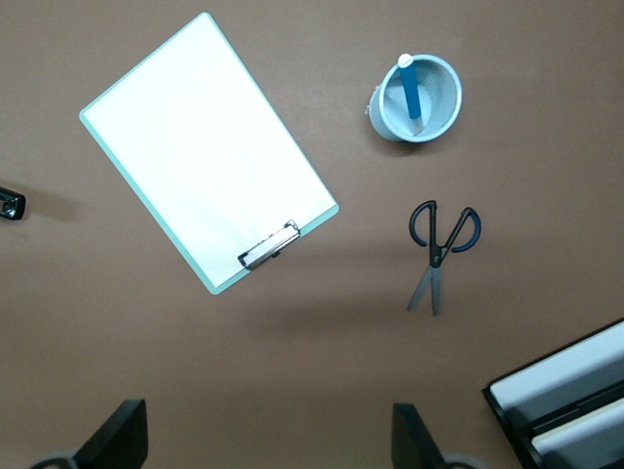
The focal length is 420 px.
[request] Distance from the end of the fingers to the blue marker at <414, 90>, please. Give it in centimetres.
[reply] 42.1 centimetres
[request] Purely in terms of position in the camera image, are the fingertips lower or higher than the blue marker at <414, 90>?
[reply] lower
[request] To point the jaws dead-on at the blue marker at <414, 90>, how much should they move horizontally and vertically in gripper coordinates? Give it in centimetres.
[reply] right 14.2 centimetres / up 21.6 centimetres
